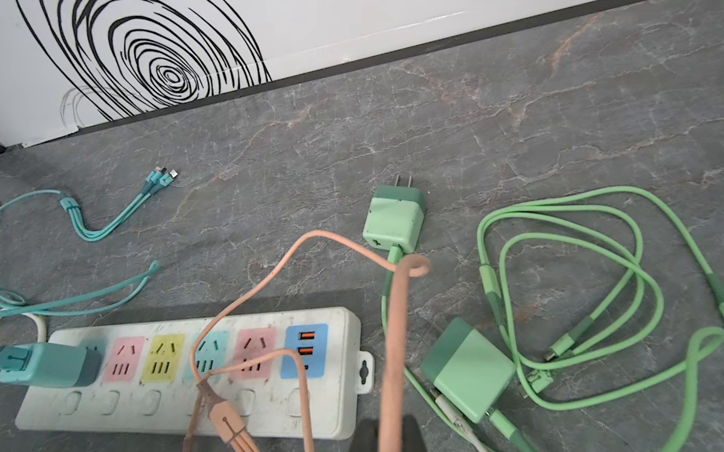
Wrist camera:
1. Need the closer of the spot at 193,133 and the teal plug @ 41,363 to the camera.
The teal plug @ 41,363.
2. Need the closer of the spot at 590,227 and the spot at 193,133 to the camera.
The spot at 590,227.
3. Need the closer of the spot at 279,287 and the white power strip @ 184,409 to the camera.
The white power strip @ 184,409.
4. Need the closer of the spot at 711,430 and the spot at 546,48 to the camera.
The spot at 711,430.
5. What depth would a depth sensor at the camera report for the spot at 322,335, in meters?
0.261 metres.
6. how far away is the white power strip @ 184,409 from the teal plug @ 41,363
Measure in meters.
0.112 metres.
7. Give the 3D distance separating the spot at 279,287 and the spot at 193,133. Measure in meters.
0.265 metres.
